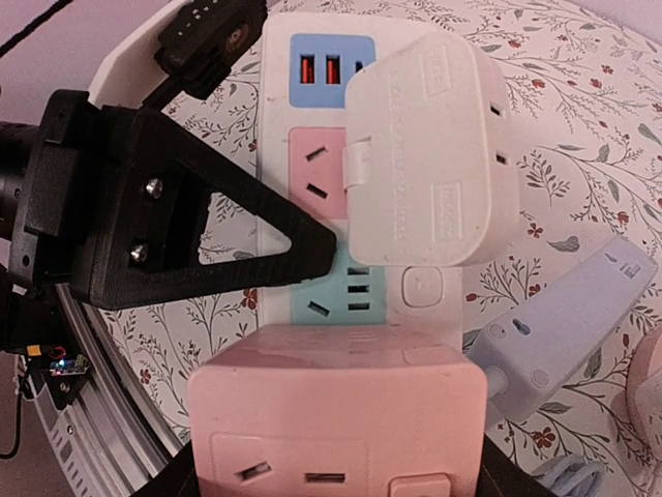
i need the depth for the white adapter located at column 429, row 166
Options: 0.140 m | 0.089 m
0.089 m

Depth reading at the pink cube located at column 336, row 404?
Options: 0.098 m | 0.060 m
0.060 m

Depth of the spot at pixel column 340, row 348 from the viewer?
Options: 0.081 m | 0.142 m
0.081 m

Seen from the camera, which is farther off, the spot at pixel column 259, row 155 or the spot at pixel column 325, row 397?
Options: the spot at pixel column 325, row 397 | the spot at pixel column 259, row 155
the spot at pixel column 259, row 155

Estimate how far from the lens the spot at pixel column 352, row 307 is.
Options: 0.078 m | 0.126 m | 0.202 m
0.126 m

